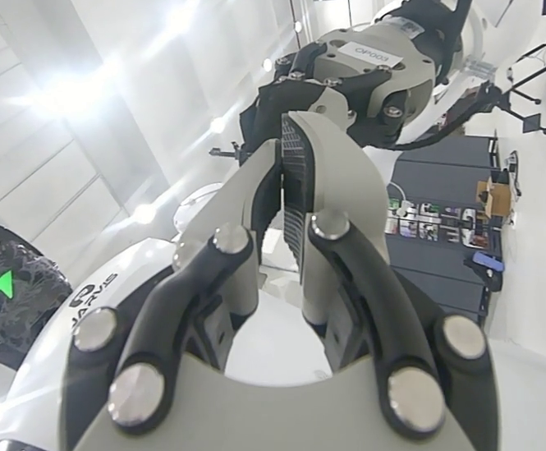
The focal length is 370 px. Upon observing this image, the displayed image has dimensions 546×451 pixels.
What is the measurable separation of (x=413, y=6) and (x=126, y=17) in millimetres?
3962

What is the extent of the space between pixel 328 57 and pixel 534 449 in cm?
33.0

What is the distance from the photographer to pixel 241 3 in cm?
445.6

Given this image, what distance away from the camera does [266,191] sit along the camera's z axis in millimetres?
108

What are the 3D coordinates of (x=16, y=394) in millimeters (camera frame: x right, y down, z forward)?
(-275, 170, 456)

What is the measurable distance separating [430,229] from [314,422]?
15.236 ft

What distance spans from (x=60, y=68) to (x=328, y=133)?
12.374ft

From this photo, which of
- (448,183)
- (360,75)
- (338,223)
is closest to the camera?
(338,223)

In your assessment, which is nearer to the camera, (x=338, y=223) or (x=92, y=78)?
(x=338, y=223)

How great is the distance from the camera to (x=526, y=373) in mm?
367

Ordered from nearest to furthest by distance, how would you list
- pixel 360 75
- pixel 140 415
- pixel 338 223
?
pixel 140 415
pixel 338 223
pixel 360 75

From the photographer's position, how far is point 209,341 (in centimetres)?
8.7

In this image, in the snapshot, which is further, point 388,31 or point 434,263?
point 434,263

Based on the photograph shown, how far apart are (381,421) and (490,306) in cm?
506.2

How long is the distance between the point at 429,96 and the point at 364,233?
0.484ft

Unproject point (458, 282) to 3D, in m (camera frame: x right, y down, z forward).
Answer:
(2.126, 0.580, 4.400)

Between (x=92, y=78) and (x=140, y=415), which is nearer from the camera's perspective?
(x=140, y=415)

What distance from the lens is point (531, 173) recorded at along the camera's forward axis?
3.245m

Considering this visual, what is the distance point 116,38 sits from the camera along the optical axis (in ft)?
10.739

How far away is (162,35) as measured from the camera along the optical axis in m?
3.691

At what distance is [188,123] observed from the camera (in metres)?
4.381

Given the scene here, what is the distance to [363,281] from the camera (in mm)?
79

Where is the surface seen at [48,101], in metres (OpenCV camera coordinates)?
(-1.929, -1.075, 2.997)
